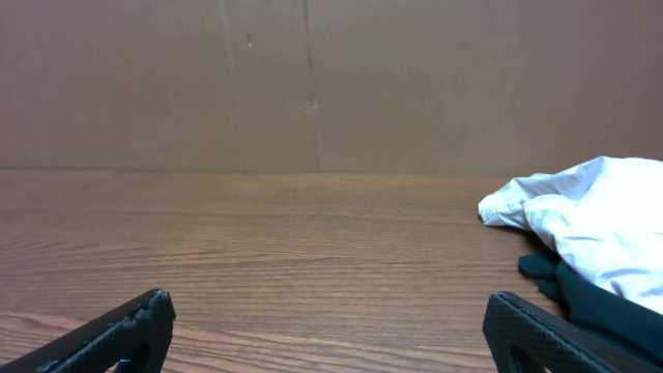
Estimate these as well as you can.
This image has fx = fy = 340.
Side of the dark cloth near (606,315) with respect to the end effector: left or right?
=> Right.
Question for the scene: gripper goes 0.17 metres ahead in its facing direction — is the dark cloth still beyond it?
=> No.
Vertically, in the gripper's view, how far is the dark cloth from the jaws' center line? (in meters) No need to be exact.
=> Down: 0.12 metres.
